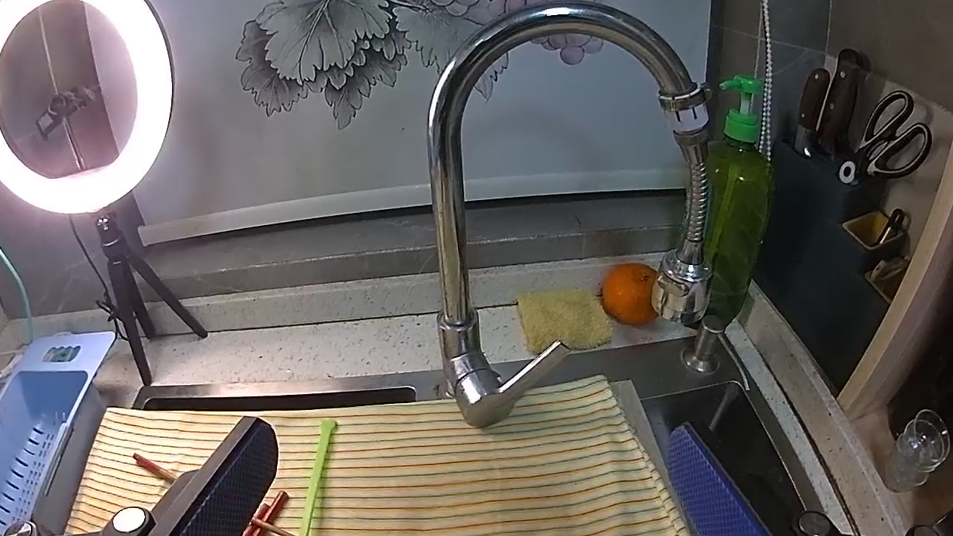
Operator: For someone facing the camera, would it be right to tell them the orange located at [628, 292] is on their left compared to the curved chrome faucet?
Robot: Yes.
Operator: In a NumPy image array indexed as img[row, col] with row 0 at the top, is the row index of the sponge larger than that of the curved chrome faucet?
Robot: Yes.
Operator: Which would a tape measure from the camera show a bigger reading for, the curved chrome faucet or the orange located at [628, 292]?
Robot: The orange.
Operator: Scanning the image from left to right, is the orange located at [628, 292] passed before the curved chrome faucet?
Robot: No.
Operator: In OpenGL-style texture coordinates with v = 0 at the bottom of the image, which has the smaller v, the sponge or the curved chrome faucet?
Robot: The sponge.
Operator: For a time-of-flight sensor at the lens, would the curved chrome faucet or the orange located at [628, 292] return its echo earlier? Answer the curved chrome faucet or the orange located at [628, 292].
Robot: The curved chrome faucet.
